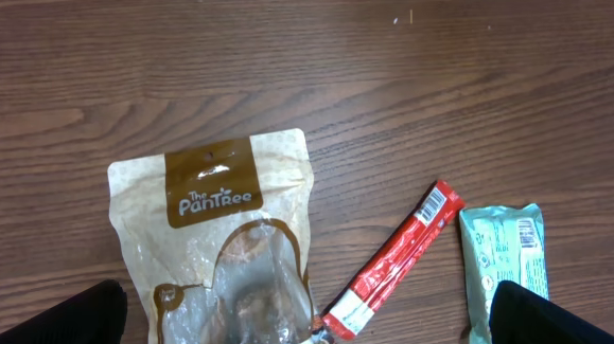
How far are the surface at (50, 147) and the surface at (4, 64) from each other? Approximately 2.9 inches.
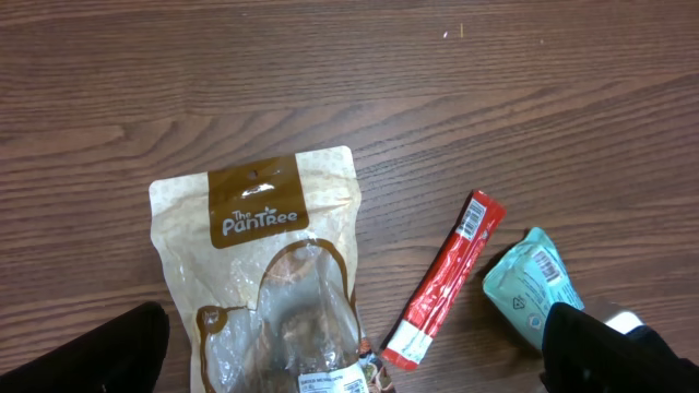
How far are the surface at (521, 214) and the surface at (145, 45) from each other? Approximately 13.6 inches.
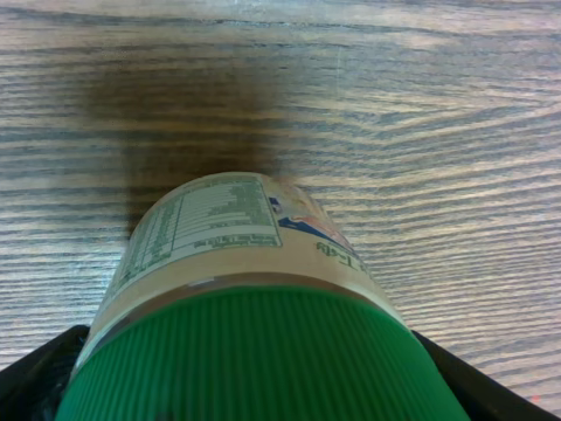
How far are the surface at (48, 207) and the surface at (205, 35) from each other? Approximately 2.6 inches.
